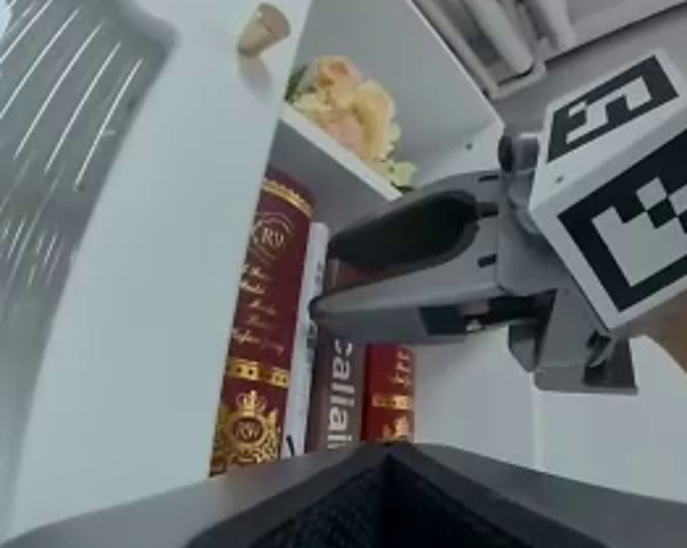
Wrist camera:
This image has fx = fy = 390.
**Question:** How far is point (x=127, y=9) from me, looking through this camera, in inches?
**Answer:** In camera coordinates, point (x=127, y=9) has a depth of 5.5 in.

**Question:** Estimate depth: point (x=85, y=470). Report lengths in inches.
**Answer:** Point (x=85, y=470) sits 3.9 in from the camera.

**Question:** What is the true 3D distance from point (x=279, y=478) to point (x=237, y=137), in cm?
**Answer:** In the real scene, point (x=279, y=478) and point (x=237, y=137) are separated by 13.7 cm, point to point.

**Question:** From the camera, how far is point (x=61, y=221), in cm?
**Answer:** Looking through the camera, point (x=61, y=221) is about 11.5 cm away.

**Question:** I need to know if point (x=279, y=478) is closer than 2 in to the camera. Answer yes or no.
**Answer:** No.

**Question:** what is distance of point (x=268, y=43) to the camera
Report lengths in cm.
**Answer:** Point (x=268, y=43) is at a depth of 17.5 cm.

